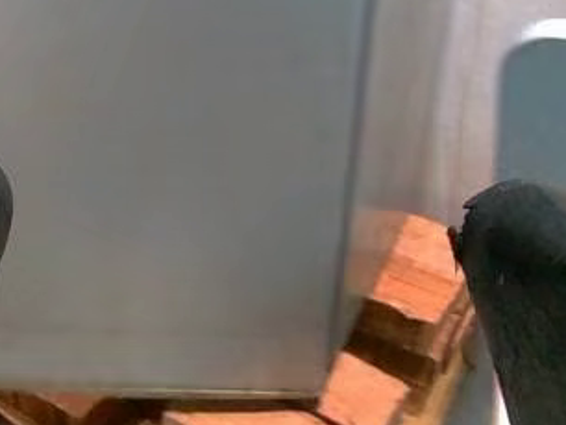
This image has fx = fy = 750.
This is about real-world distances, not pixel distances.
the point at (407, 170) distance from the point at (448, 30): 18 centimetres.
depth reading for the point at (467, 10): 90 centimetres.
the point at (448, 30)-the point at (333, 24) closer to camera: The point at (333, 24).
